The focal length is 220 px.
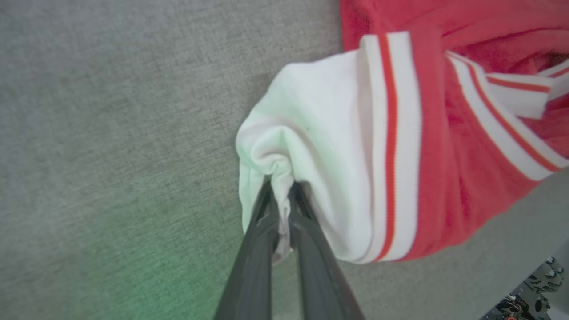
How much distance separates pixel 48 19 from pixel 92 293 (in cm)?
13.3

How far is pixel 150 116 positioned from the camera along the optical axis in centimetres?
10.1

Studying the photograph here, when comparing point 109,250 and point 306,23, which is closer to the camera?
point 109,250

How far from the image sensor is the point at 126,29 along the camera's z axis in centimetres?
10.4

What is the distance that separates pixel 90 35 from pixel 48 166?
65 millimetres

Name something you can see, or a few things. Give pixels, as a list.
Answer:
- white sleeve (320,146)

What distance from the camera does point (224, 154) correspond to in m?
0.105

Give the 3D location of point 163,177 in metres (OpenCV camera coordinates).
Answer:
(-0.055, 0.011, 0.099)

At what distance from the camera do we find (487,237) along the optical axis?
0.137 meters

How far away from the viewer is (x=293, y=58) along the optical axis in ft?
0.375

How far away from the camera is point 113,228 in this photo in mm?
94

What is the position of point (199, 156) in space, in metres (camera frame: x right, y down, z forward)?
(-0.039, 0.001, 0.103)

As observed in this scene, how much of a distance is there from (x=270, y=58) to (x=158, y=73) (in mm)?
55

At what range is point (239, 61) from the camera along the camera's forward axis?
11.0 cm

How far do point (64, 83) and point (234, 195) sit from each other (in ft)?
0.312

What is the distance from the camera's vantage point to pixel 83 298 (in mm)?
90
